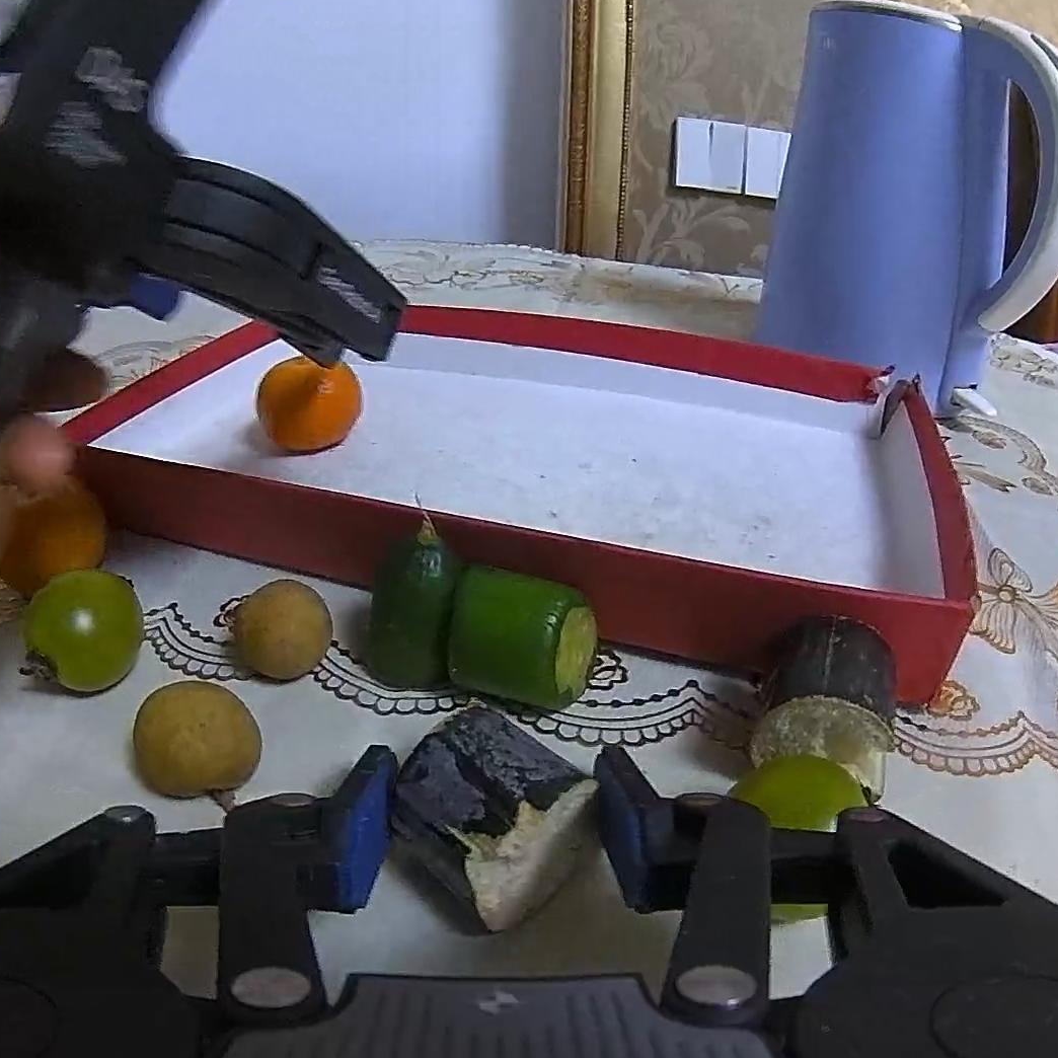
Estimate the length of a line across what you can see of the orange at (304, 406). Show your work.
Physical span ~ 4.3 cm
Endpoints: (255, 406), (361, 406)
Apparent span = 361 - 255 = 106 px
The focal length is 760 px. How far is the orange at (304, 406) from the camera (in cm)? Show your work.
Distance = focal length * physical span / apparent span = 760 * 4.3 / 106 = 30.8 cm
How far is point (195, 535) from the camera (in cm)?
24.2
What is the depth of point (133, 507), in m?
0.25
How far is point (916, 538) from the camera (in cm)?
23.8
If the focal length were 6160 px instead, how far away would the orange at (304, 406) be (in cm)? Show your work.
Distance = focal length * physical span / apparent span = 6160 * 4.3 / 106 = 249.9 cm
